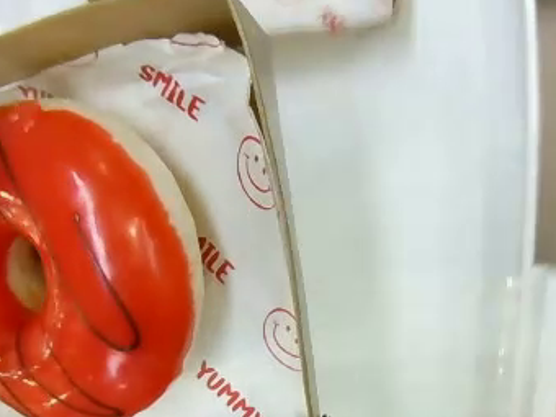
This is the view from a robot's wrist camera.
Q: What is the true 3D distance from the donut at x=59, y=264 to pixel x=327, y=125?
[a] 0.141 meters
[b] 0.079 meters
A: [a] 0.141 meters
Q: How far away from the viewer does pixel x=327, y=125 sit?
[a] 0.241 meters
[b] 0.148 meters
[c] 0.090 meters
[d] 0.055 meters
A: [a] 0.241 meters
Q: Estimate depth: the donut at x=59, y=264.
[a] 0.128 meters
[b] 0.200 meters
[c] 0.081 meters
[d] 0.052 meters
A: [a] 0.128 meters
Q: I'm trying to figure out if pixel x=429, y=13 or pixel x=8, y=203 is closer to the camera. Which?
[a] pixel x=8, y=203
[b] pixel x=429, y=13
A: [a] pixel x=8, y=203
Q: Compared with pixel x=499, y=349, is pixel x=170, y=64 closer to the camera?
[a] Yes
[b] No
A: [a] Yes
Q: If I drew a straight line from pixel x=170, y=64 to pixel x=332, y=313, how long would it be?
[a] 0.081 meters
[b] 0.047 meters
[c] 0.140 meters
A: [c] 0.140 meters
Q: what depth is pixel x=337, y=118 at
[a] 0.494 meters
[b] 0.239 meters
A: [b] 0.239 meters
